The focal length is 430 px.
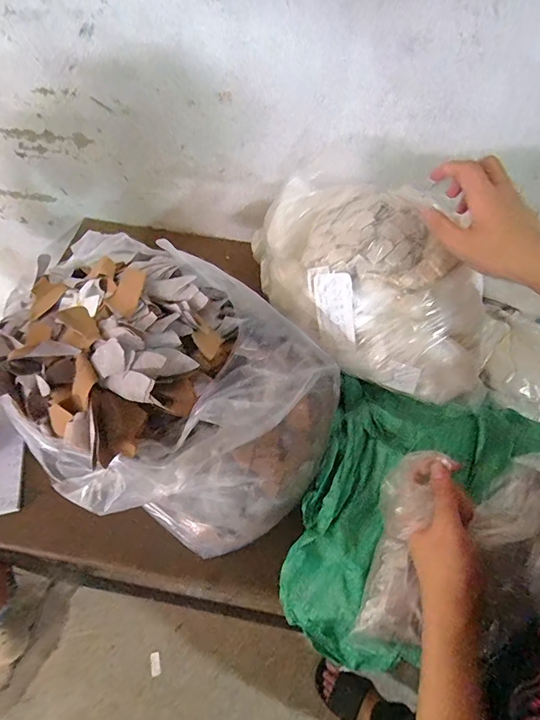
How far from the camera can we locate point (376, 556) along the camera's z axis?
1.566ft

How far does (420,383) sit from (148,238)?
0.778 m

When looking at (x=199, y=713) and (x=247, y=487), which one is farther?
(x=199, y=713)

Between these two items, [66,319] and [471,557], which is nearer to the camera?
[471,557]

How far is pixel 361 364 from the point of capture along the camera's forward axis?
1.798 ft

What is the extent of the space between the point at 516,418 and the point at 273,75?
2.173 ft

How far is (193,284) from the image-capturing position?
0.494 metres

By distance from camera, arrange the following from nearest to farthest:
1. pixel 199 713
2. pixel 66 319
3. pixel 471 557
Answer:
pixel 471 557 → pixel 66 319 → pixel 199 713

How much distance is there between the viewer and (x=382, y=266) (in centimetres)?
50.0

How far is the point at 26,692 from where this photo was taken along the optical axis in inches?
44.94

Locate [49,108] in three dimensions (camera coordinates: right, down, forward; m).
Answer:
(-0.433, -0.493, 0.847)

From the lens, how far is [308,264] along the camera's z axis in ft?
1.800

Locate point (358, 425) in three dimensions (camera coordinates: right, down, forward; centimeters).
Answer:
(11.2, 8.2, 54.2)

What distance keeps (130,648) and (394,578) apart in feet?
3.600

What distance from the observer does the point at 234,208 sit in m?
0.969

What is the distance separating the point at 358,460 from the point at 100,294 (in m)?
0.371

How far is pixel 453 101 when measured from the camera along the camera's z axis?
715mm

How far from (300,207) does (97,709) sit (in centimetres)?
136.5

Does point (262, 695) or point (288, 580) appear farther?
point (262, 695)

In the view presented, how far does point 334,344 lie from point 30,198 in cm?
90.3

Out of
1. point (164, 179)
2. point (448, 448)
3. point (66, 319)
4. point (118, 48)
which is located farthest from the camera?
point (164, 179)

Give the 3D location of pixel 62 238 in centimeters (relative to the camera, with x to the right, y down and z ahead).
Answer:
(-54.3, -31.7, 112.9)

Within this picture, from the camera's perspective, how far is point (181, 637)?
1.239 m
